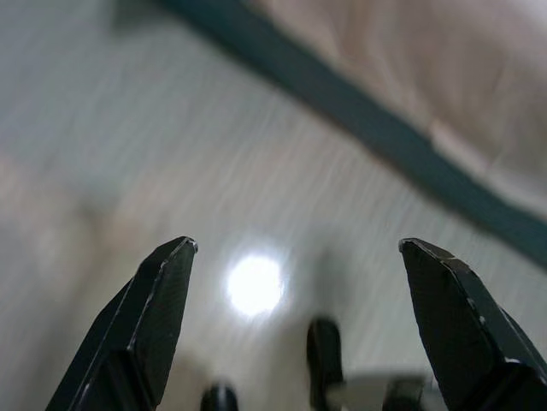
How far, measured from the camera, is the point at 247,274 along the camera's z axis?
0.667 m

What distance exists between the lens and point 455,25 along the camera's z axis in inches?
16.06

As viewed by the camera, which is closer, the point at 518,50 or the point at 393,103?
the point at 518,50

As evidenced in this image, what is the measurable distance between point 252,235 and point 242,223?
3.1cm

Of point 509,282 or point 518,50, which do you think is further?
point 509,282

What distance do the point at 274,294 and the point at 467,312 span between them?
24.39 inches

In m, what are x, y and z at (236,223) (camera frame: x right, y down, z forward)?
(-0.075, 0.035, 0.676)

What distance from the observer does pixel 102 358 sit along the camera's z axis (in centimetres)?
6.4

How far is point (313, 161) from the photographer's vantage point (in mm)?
733

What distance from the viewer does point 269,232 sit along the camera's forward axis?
68.9 centimetres

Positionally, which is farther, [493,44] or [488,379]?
[493,44]

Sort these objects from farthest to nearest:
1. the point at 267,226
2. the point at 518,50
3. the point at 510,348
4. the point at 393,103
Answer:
1. the point at 267,226
2. the point at 393,103
3. the point at 518,50
4. the point at 510,348

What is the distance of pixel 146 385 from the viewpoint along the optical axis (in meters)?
0.071

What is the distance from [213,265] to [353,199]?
321 millimetres

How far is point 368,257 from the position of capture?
73.0cm

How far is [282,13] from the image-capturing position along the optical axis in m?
0.523

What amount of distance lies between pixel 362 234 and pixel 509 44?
42.6cm

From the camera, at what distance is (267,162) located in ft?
2.327

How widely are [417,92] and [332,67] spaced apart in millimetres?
143

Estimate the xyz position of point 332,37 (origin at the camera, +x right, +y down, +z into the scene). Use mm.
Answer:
(87, -250, 511)

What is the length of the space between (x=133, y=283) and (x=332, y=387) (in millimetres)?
604

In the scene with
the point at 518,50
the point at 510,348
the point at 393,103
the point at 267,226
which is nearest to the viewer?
the point at 510,348

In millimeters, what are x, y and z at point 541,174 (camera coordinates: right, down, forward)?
(409, -48, 523)
